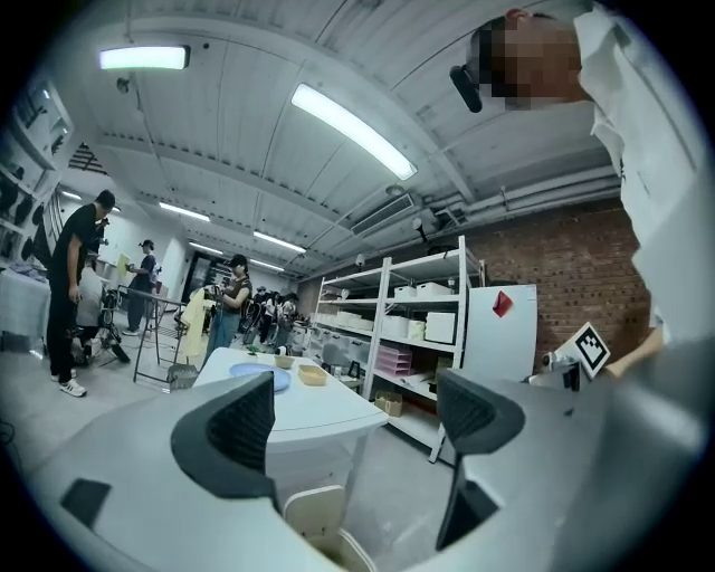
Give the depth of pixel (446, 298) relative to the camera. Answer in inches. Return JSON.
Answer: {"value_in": 55.8}
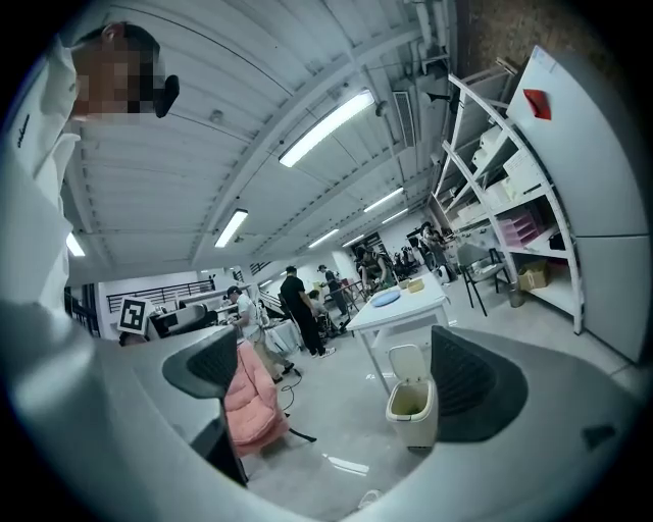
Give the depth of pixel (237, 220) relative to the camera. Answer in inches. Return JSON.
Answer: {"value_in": 91.1}
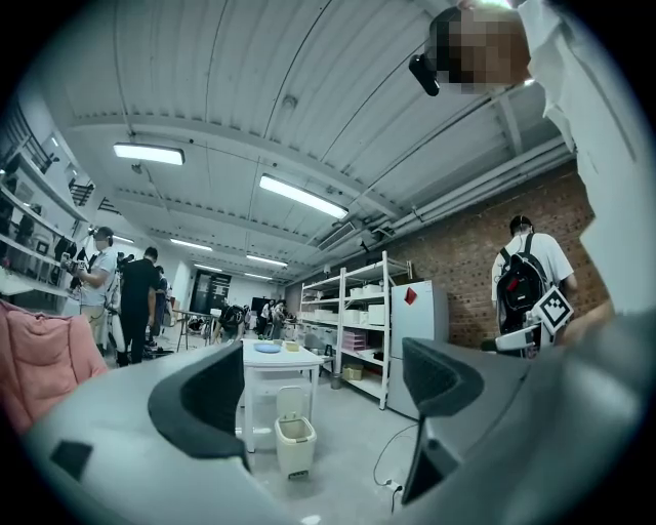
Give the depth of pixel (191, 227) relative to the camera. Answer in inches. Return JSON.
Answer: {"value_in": 133.1}
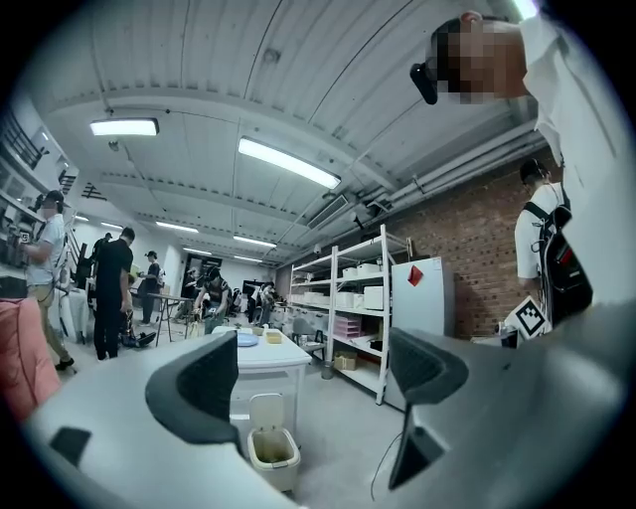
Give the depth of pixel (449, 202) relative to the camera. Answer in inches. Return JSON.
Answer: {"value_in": 61.4}
